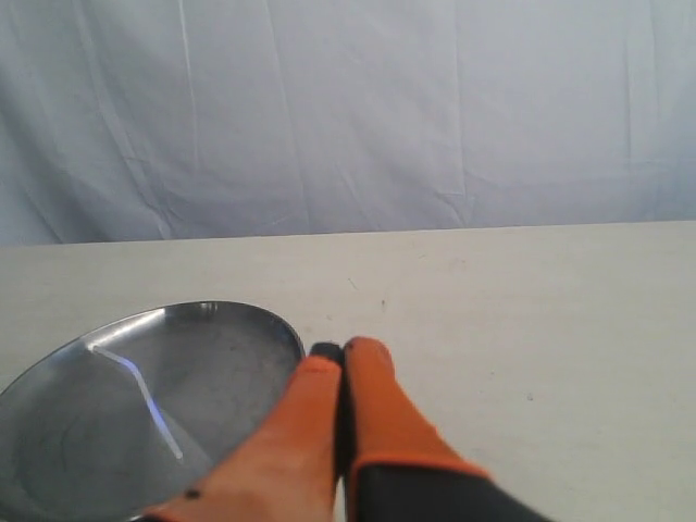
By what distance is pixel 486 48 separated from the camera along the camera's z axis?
703 mm

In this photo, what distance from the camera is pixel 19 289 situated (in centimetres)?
68.7

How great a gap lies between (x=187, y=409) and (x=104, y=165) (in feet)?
1.97

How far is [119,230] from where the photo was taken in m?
0.96

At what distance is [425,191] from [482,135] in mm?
115

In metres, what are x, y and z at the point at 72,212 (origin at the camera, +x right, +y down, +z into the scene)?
(-0.486, -0.045, 0.958)

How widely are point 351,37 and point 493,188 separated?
292 mm

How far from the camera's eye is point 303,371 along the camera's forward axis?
9.8 cm

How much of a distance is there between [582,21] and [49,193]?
87.5cm

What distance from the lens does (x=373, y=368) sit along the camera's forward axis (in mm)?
100

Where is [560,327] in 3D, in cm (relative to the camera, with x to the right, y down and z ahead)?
(18.8, 7.9, 47.4)

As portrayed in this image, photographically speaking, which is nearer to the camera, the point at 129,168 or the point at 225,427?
the point at 225,427

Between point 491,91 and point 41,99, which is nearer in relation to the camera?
point 491,91

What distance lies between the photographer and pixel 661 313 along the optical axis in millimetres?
476

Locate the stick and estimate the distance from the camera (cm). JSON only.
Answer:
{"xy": [159, 421], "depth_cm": 42.4}

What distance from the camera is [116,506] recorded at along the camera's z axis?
354 millimetres

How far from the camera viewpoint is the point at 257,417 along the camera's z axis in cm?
41.5

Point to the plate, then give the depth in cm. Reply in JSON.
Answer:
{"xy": [234, 348], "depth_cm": 49.8}

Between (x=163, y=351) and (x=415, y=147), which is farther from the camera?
(x=415, y=147)
